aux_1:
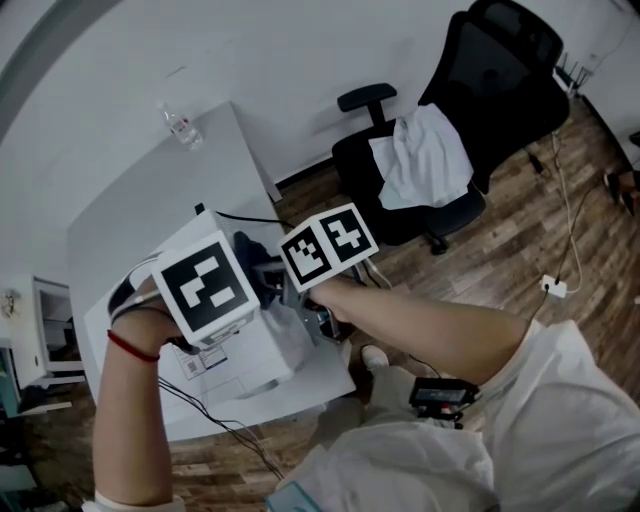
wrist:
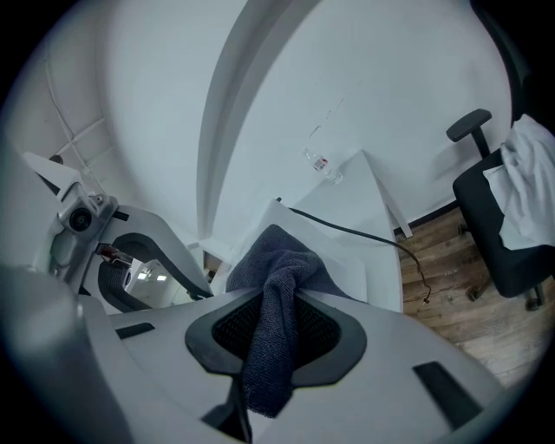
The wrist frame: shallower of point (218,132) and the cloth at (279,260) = The cloth at (279,260).
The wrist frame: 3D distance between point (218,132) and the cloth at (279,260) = 0.921 m.
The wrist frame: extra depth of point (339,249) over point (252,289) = 0.104 m.
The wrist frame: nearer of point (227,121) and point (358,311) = Point (358,311).
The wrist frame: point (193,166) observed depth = 0.763 m.
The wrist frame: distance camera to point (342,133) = 0.506 m.
